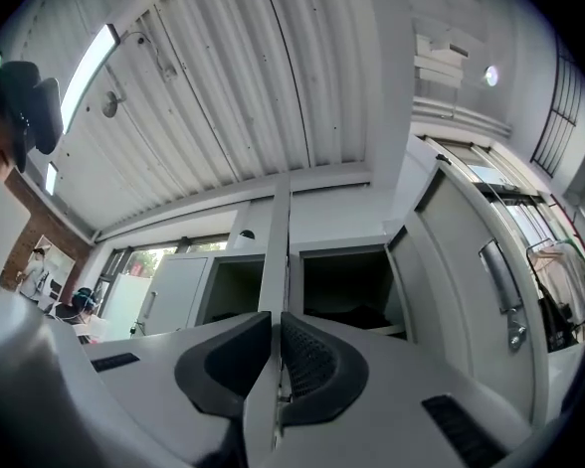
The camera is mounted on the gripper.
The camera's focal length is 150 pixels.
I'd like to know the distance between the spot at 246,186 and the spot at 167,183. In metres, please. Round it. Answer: roughly 1.0 metres
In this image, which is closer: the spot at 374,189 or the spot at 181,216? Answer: Closer: the spot at 374,189
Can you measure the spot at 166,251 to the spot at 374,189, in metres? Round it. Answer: It's about 2.6 metres.
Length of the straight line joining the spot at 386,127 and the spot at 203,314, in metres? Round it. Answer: The distance is about 1.4 metres.
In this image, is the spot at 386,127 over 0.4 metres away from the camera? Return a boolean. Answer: true
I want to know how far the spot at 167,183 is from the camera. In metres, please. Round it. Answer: It's 1.4 metres away.
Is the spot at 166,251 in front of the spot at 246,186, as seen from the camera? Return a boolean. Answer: false
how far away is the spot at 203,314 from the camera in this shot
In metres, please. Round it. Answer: Maybe 0.4 metres.
